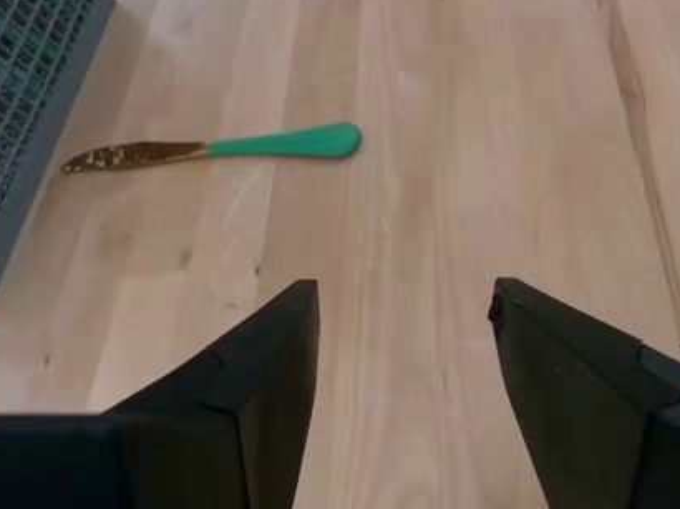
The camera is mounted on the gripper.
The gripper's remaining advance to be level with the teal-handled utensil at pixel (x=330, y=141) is 20.3 centimeters.
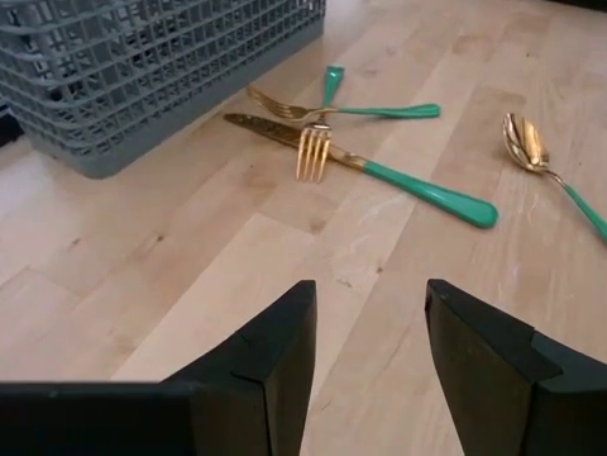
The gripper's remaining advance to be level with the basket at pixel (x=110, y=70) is 17.8 centimeters.
